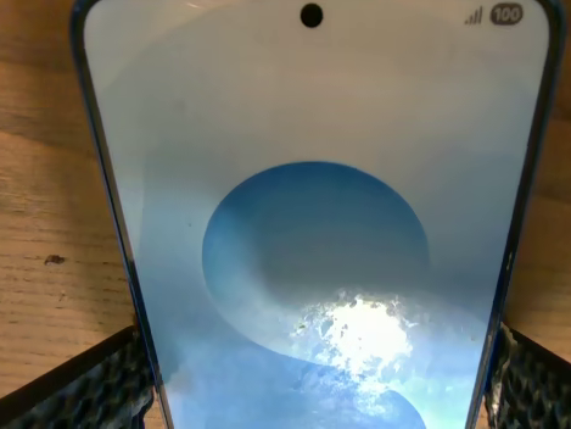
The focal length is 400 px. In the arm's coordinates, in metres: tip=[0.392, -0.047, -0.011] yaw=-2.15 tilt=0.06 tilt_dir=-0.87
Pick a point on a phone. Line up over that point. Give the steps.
Phone: pixel (318, 173)
Spot straight below the gripper: (316, 350)
Offset right in the picture ≈ 0.001 m
Offset up in the picture ≈ 0.048 m
Picture right, in the arm's axes = (cos(yaw), sin(yaw)) = (cos(-2.15), sin(-2.15)) = (-0.547, -0.837)
Picture up, in the arm's axes = (-sin(yaw), cos(yaw)) = (0.837, -0.547)
Move = offset right * picture right + offset up * picture up = 0.001 * (-0.547, -0.837) + 0.048 * (0.837, -0.547) = (0.040, -0.027) m
Target = tip + move = (0.392, -0.047) + (0.040, -0.027) = (0.432, -0.074) m
Length of the move = sqrt(0.040^2 + (-0.027)^2) = 0.048 m
Lined up before the move (within 0.02 m)? 0.048 >= 0.02, so no
